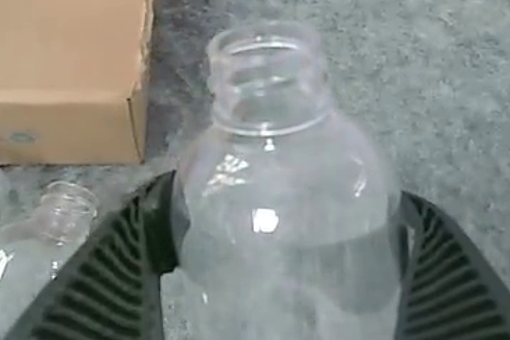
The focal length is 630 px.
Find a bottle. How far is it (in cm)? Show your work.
Pixel: (291, 240)
Opposite edges: (173, 227), (400, 227)
Size in pixels = 400 − 173 = 227 px
Real size ≈ 4.3 cm
Depth = focal length × real size / size in pixels = 630 × 4.3 / 227 = 11.9 cm
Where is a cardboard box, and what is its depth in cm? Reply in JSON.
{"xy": [3, 24], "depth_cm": 27.4}
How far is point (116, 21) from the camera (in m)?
0.280
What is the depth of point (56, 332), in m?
0.089
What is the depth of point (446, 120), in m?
0.276
